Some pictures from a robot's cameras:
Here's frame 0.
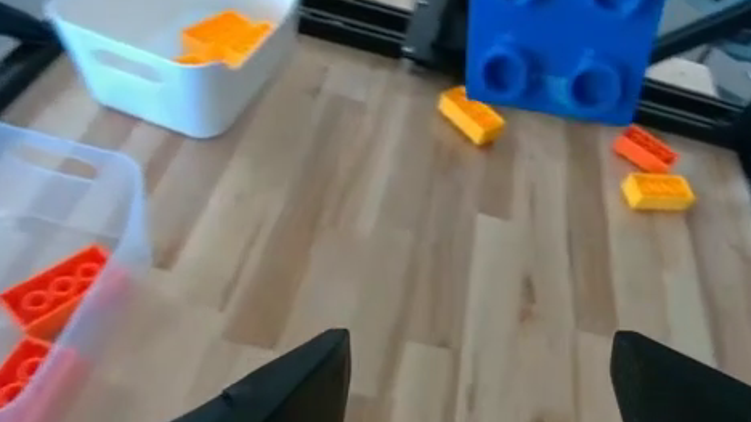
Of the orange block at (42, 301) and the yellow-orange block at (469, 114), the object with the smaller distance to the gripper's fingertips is the orange block.
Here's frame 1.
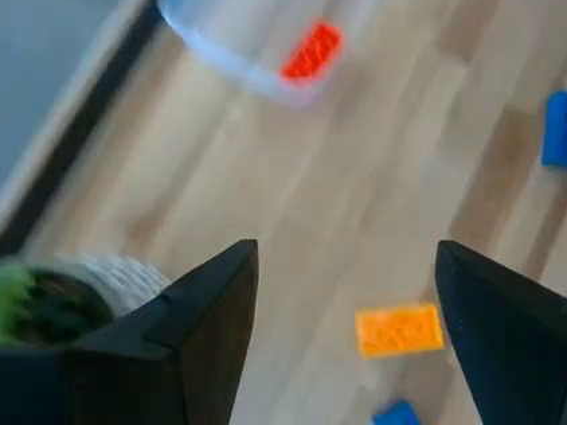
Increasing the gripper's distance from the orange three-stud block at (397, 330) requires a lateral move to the left.
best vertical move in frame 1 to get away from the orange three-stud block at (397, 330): up
